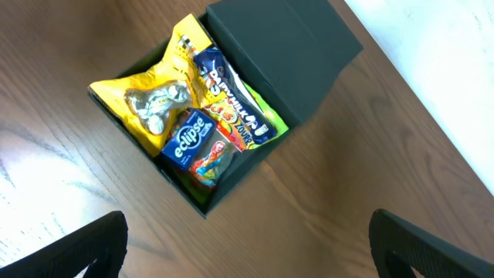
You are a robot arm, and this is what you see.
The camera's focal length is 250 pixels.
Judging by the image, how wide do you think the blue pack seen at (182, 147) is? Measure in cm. 3.6 cm
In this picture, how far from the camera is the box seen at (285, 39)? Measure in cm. 39.1 cm
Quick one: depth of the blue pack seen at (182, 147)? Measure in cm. 31.9 cm
